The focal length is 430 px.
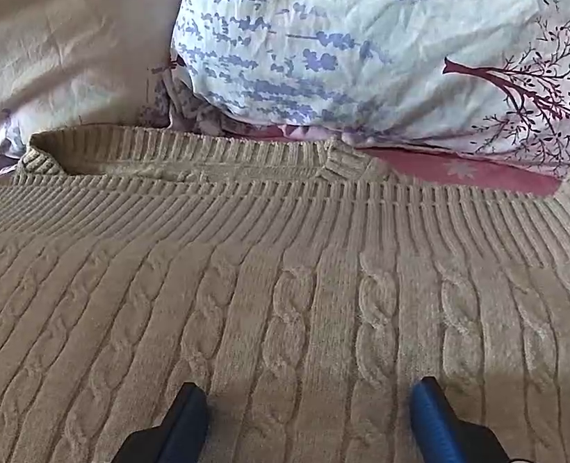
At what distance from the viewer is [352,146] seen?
0.222 m

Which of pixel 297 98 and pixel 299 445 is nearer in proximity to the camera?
pixel 299 445

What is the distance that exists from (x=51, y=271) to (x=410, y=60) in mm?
180

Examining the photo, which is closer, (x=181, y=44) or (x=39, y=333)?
(x=39, y=333)

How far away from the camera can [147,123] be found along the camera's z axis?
25.2cm

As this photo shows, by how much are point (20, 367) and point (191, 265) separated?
74 mm

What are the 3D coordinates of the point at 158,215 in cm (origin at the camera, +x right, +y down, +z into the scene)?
(-5.9, -0.8, 19.5)

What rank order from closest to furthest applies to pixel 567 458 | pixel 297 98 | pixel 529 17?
1. pixel 567 458
2. pixel 529 17
3. pixel 297 98

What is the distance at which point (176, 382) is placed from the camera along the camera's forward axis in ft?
0.389

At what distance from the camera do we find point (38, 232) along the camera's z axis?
187 millimetres

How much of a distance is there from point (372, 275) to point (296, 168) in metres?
0.096

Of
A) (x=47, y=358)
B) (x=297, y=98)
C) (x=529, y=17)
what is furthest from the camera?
(x=297, y=98)

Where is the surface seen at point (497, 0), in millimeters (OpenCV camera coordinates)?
(89, -104, 150)

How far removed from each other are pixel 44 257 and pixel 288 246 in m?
0.107

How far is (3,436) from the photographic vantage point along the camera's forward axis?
3.96 inches

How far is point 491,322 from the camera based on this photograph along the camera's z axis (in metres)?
0.127

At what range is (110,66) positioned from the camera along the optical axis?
222 millimetres

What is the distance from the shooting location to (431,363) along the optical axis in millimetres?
119

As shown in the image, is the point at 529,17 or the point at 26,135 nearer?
the point at 529,17

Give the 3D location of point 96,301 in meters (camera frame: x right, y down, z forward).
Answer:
(-0.069, 0.024, 0.145)

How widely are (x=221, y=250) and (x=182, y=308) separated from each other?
3.3 cm

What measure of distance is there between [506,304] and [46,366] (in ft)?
0.519

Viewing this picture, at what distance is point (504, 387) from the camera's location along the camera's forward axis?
0.362 ft
